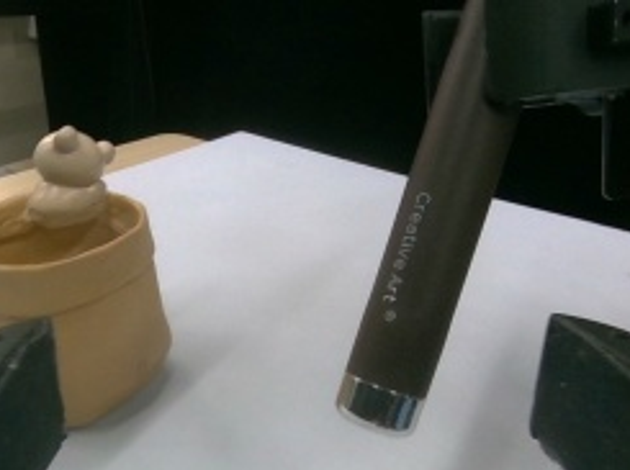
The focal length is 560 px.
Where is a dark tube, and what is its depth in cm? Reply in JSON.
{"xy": [471, 127], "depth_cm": 11.5}
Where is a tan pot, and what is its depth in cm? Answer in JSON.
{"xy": [73, 276], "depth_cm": 18.9}
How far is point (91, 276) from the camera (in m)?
0.194
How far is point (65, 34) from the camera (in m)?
1.213
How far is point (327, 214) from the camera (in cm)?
42.8
